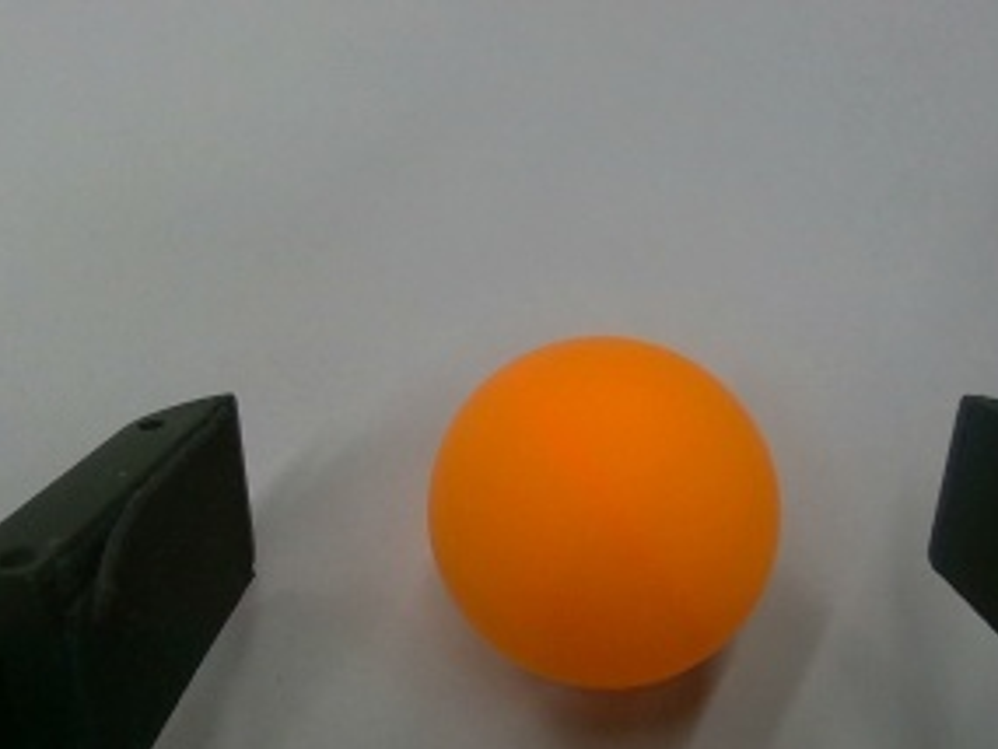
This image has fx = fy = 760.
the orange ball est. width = 1.5 in.
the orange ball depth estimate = 3.0 in.
